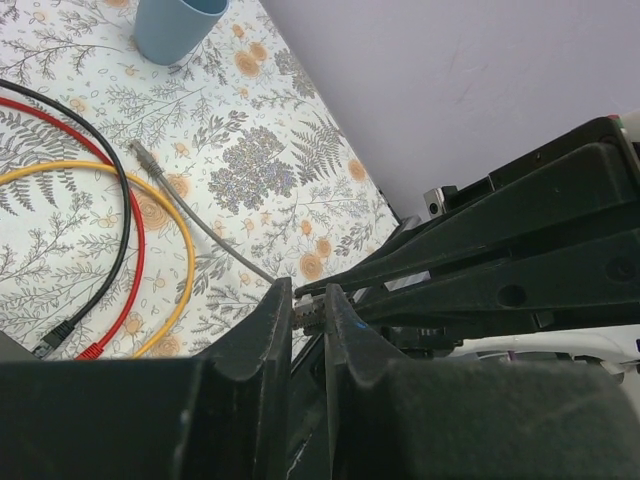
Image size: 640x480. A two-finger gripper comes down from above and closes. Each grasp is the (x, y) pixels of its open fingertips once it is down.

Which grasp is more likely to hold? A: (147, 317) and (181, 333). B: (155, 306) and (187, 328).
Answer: B

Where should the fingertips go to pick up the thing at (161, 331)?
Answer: [[160, 307], [183, 325]]

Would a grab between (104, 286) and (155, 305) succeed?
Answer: Yes

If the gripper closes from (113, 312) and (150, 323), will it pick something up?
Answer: No

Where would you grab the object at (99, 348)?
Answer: [[107, 299], [144, 310]]

